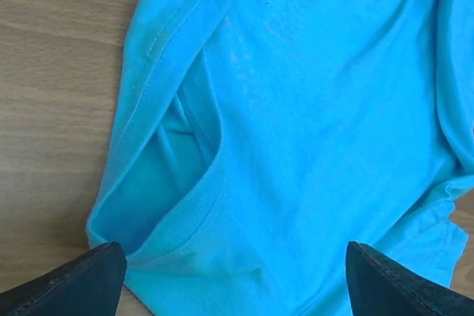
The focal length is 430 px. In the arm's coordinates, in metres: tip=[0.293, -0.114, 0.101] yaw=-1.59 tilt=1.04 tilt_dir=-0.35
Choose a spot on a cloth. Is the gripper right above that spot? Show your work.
Cloth: pixel (295, 119)
Going straight down, the gripper lands at: (181, 247)
Gap right in the picture: about 0.085 m
Gap up in the picture: about 0.076 m
Picture right, in the arm's axes = (cos(yaw), sin(yaw)) = (cos(-1.59), sin(-1.59)) = (-0.019, -1.000)
Picture up, in the arm's axes = (-sin(yaw), cos(yaw)) = (1.000, -0.019)
Move = gap right * picture right + gap up * picture up = 0.085 * (-0.019, -1.000) + 0.076 * (1.000, -0.019) = (0.074, -0.086) m
New position = tip + move = (0.293, -0.114) + (0.074, -0.086) = (0.367, -0.200) m
Distance to move = sqrt(0.074^2 + (-0.086)^2) = 0.113 m
Lined up (within 0.02 m)? 0.113 >= 0.02, so no
